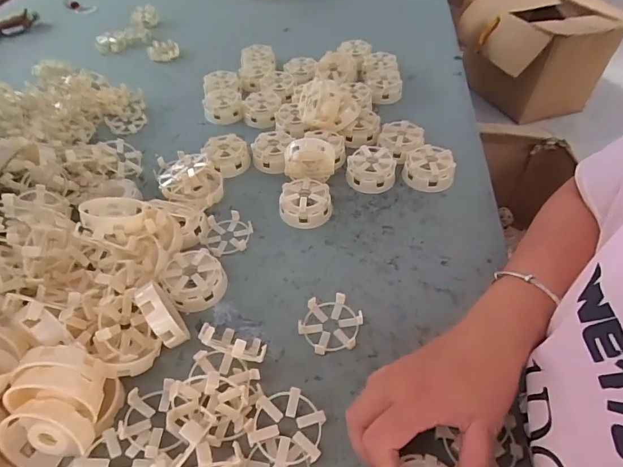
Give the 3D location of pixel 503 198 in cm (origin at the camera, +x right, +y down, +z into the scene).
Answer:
(59.0, -10.5, 121.8)

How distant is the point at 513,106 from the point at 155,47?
4.572 feet

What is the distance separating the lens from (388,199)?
52.3cm

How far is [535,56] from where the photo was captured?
1.483 metres

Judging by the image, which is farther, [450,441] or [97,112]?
[97,112]

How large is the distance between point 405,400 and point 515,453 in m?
0.109

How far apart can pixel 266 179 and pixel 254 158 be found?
0.039 meters

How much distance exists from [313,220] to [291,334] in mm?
152

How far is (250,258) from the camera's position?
0.472 meters

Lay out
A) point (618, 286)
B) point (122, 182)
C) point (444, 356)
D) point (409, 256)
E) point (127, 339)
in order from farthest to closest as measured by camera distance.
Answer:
point (122, 182), point (409, 256), point (127, 339), point (444, 356), point (618, 286)

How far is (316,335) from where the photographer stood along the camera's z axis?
0.395m

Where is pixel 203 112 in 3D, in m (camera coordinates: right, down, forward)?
(-0.180, -0.202, 0.667)

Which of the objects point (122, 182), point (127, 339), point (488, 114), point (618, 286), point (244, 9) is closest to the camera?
point (618, 286)

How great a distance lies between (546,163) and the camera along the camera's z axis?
109.8cm

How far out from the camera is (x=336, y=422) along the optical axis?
341 mm

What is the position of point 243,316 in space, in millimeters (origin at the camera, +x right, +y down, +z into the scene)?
(-72, 89, 414)

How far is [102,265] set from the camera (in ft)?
1.339

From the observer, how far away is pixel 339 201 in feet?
1.718

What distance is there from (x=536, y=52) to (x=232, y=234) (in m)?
1.497

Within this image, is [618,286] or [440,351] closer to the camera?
[618,286]

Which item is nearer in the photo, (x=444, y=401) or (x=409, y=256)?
(x=444, y=401)

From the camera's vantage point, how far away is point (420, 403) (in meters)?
0.274

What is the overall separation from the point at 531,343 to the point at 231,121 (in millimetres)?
539
